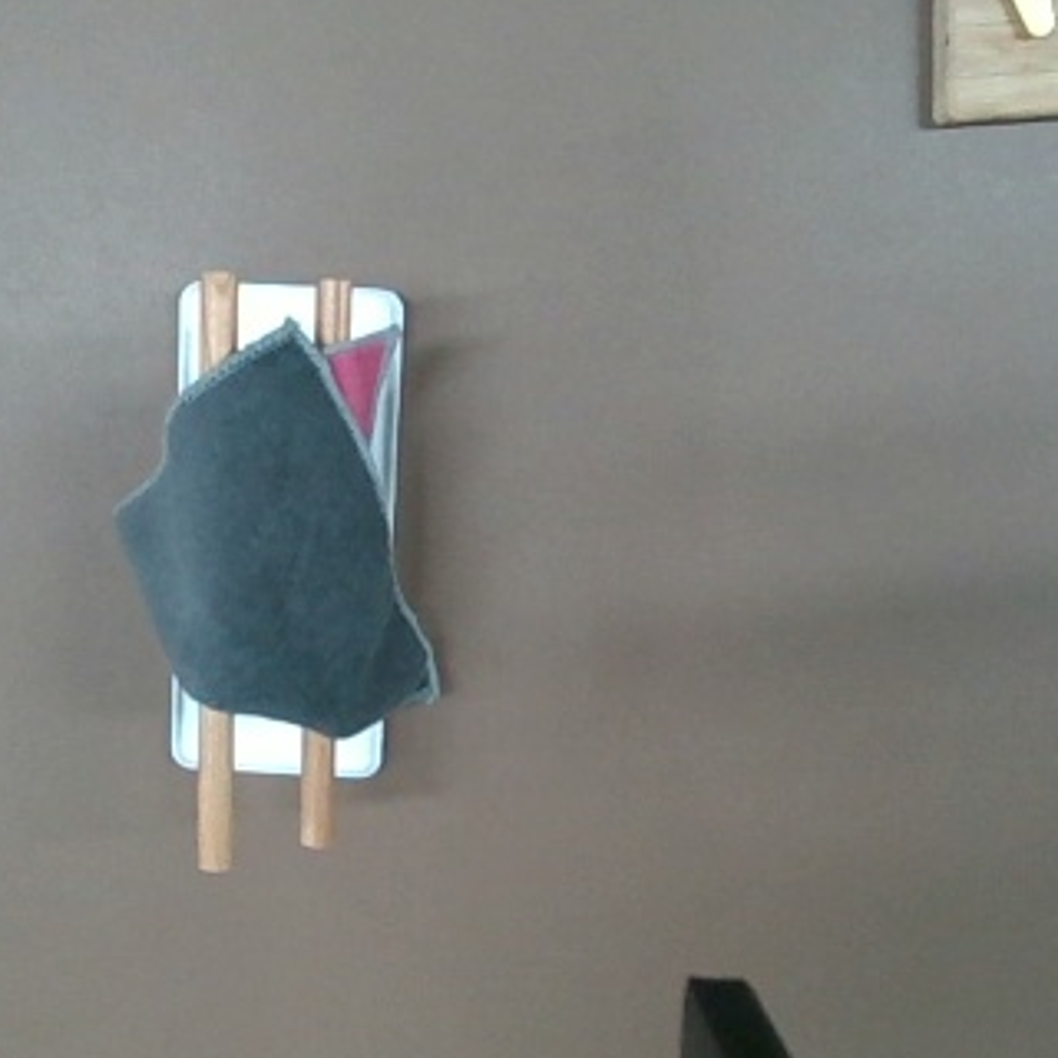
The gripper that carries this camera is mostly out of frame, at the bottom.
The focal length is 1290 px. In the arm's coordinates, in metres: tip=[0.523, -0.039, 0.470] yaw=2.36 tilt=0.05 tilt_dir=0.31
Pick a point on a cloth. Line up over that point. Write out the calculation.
Cloth: pixel (256, 537)
Where the gripper would land: (386, 591)
Error right in the image: about -0.050 m
Error up in the image: about 0.028 m
Image right, in the arm's axes = (cos(yaw), sin(yaw)) = (cos(2.36), sin(2.36)) = (-0.710, 0.704)
Image up, in the arm's axes = (-sin(yaw), cos(yaw)) = (-0.704, -0.710)
Move = error right * image right + error up * image up = -0.050 * (-0.710, 0.704) + 0.028 * (-0.704, -0.710) = (0.016, -0.055) m
Target = tip + move = (0.523, -0.039) + (0.016, -0.055) = (0.539, -0.094) m
Distance to move = sqrt(0.016^2 + (-0.055)^2) = 0.057 m
Lined up to begin with (within 0.02 m)? 0.057 >= 0.02, so no
